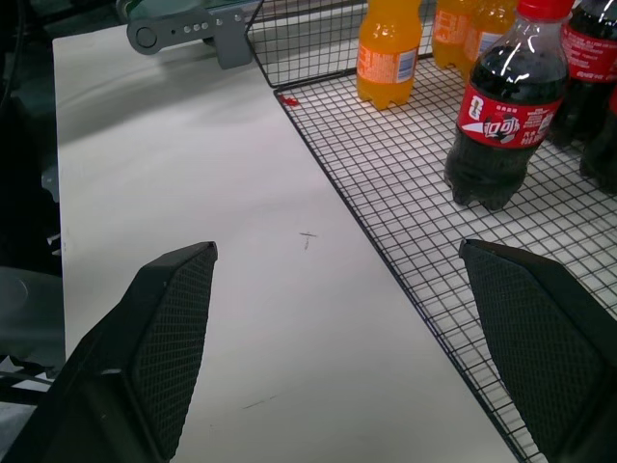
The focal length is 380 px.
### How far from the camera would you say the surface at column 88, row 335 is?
~6.3 cm

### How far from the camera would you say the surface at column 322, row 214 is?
~31.4 cm

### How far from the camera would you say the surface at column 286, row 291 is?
~26.5 cm

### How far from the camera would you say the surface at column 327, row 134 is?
~39.1 cm

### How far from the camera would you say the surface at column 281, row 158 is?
~36.5 cm

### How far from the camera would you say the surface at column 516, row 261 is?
~7.9 cm

